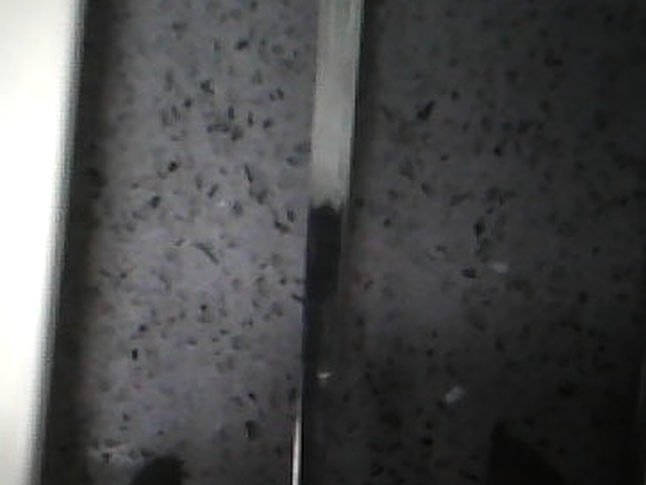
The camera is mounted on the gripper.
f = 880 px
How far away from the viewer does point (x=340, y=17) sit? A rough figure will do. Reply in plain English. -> I'd estimate 16 centimetres.
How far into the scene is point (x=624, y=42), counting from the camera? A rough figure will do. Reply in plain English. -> Estimated at 16 centimetres.
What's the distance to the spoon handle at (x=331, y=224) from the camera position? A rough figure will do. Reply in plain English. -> The spoon handle at (x=331, y=224) sits about 16 centimetres away.
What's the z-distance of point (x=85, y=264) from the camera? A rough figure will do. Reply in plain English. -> It's roughly 16 centimetres from the lens.
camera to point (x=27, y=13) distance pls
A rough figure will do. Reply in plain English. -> Somewhere near 16 centimetres.
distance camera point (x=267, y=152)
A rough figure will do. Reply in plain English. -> It's about 16 centimetres away.
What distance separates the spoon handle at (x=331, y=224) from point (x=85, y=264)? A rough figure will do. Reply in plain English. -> Around 5 centimetres, point to point.
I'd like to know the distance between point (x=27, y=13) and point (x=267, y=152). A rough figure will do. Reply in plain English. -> Best guess: 5 centimetres.
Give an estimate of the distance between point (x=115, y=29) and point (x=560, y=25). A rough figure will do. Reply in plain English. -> I'd say 8 centimetres.
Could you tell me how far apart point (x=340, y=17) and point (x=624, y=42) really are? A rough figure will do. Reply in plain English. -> Close to 5 centimetres.
